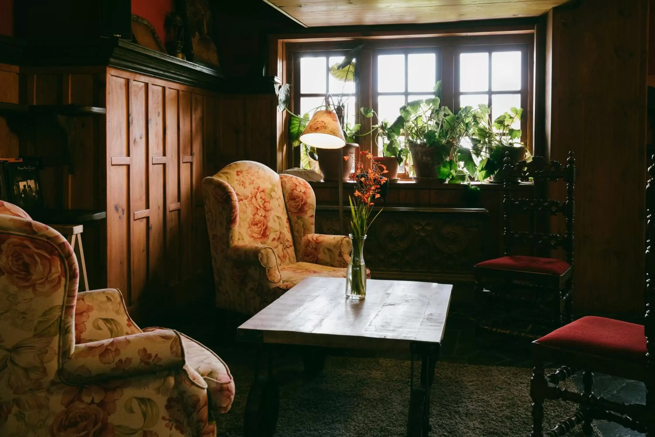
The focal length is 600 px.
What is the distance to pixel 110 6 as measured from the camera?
129 inches

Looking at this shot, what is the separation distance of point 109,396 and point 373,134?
3.69m

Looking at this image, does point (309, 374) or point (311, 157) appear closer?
point (309, 374)

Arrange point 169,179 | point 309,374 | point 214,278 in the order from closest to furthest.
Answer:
point 309,374
point 214,278
point 169,179

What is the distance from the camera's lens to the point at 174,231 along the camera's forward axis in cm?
423

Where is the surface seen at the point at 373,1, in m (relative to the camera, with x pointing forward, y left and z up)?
(4.06, -0.31, 1.46)

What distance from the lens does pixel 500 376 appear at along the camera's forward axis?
298 cm

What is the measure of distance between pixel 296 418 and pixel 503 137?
298cm

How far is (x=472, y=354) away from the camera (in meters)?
3.34

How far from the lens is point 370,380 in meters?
2.91

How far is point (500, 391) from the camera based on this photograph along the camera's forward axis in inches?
109

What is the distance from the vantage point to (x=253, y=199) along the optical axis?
143 inches

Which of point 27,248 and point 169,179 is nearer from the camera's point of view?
point 27,248

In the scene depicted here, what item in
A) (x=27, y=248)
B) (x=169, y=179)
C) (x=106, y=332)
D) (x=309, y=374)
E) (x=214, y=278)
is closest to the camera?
(x=27, y=248)

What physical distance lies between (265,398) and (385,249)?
2353mm

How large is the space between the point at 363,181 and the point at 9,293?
1.42 m

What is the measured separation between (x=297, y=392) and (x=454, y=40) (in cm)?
322

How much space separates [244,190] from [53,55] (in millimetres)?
1268

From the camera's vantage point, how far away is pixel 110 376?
1.57 metres

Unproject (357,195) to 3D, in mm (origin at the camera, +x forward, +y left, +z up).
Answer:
(2631, -133, 100)

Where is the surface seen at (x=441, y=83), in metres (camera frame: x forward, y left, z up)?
(4.78, -0.90, 1.07)

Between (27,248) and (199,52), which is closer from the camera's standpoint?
(27,248)

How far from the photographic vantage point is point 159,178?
399cm
